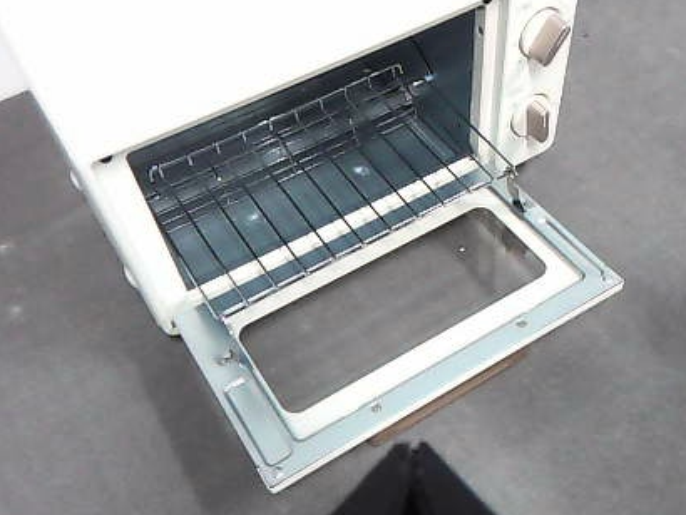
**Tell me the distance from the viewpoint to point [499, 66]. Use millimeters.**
557mm

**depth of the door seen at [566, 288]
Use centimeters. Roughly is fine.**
54cm

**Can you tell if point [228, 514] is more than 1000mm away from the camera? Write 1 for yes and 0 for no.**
0

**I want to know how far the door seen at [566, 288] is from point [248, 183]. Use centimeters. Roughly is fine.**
28cm

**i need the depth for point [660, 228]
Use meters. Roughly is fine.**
0.62m

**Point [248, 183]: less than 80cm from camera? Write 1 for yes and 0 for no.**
1

